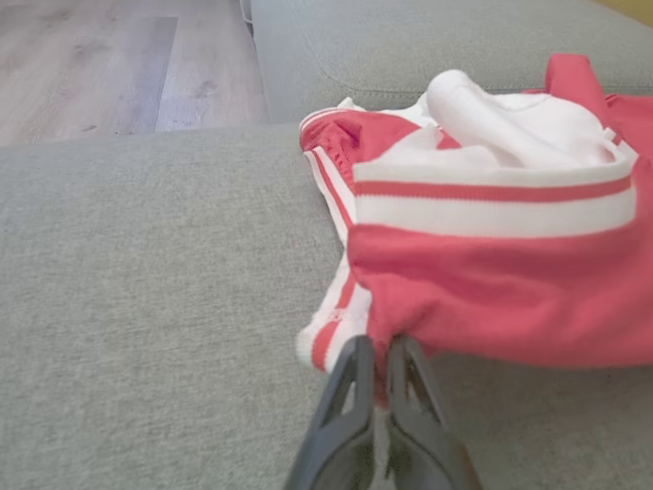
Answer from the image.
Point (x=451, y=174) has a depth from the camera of 11.1 cm.
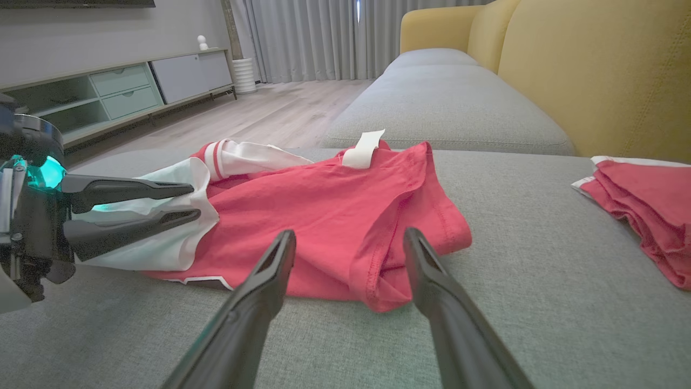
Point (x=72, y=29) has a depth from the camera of 165.9 cm.
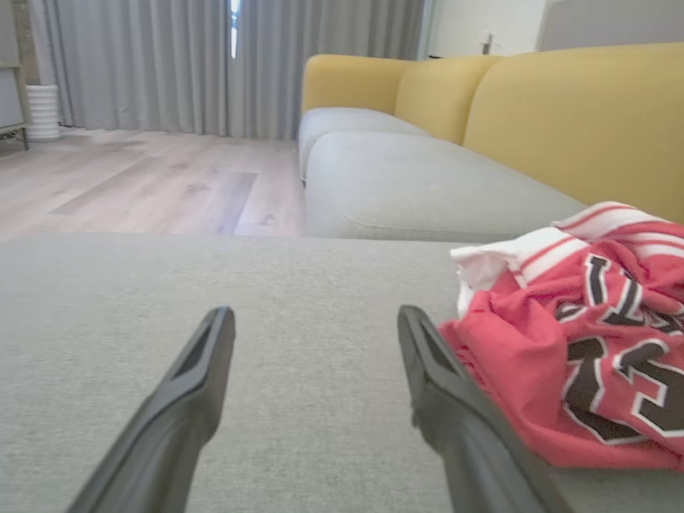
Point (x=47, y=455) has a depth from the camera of 18.2 cm.
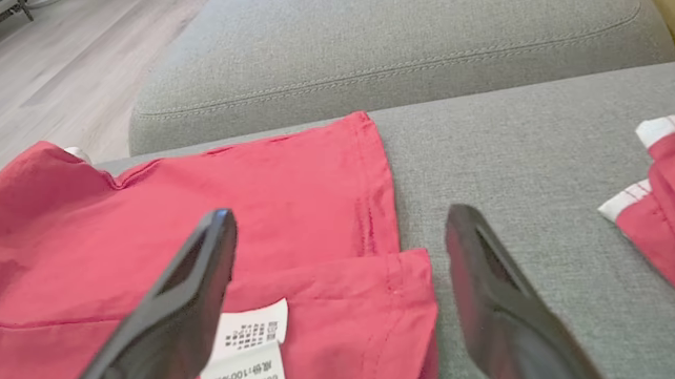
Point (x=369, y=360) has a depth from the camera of 15.8 cm.
